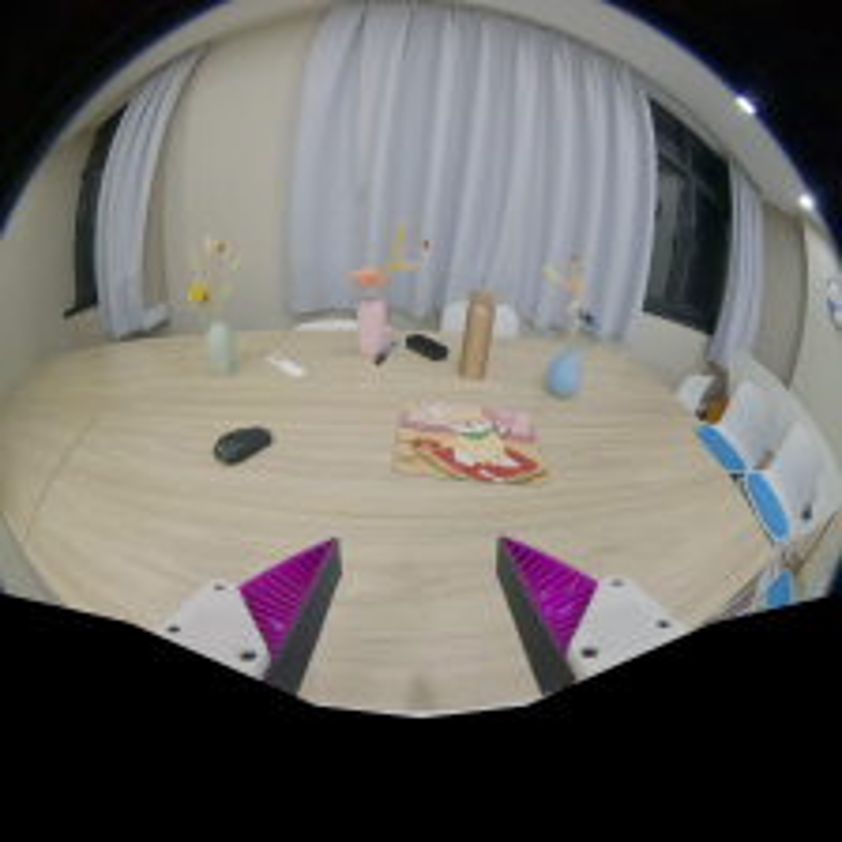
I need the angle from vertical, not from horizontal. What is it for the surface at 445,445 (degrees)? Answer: 89
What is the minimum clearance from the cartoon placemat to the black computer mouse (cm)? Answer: 21.3
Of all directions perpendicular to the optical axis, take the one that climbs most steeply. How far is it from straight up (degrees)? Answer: 35
